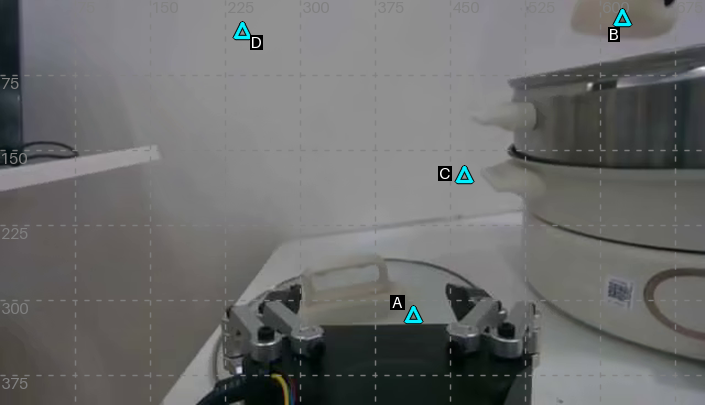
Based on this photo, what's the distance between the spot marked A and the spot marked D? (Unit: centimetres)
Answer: roughly 51.4 centimeters
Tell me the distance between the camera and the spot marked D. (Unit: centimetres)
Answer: roughly 58.8 centimeters
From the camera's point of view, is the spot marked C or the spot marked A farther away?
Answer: the spot marked C
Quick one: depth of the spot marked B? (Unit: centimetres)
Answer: roughly 29.0 centimeters
